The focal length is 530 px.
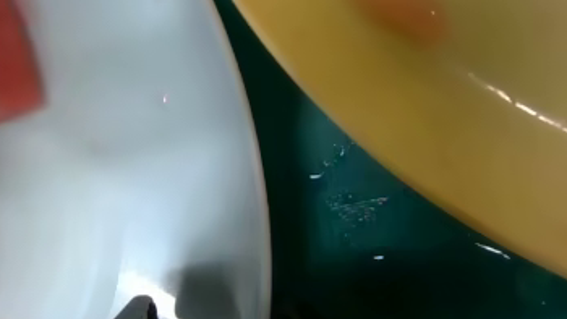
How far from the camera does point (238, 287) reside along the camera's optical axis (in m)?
0.098

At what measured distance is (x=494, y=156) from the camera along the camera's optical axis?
7.7 cm

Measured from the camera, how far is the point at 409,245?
0.306ft

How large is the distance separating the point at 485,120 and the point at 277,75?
34mm

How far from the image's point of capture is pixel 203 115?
0.309 ft

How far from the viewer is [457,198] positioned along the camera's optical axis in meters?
0.073

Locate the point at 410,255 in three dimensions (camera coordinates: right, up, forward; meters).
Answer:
(0.021, -0.016, 0.093)

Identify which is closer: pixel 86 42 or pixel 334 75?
pixel 334 75

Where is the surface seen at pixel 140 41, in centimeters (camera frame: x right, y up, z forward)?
(-2.7, 2.2, 9.6)

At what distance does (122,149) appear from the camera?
0.102 m

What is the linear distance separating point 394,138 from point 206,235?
0.140 ft

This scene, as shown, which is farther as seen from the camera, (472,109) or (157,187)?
(157,187)

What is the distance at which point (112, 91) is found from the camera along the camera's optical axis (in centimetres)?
10.0

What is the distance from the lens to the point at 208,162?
9.6 cm

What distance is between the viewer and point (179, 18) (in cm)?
9.2

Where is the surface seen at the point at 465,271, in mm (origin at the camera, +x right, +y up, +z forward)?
(30, -18, 92)

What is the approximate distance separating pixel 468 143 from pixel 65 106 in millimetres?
76

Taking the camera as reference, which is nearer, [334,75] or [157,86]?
[334,75]

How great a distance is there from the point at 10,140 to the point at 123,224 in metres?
0.032

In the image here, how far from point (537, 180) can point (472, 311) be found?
2.8 cm

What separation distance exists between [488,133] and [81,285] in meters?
0.084
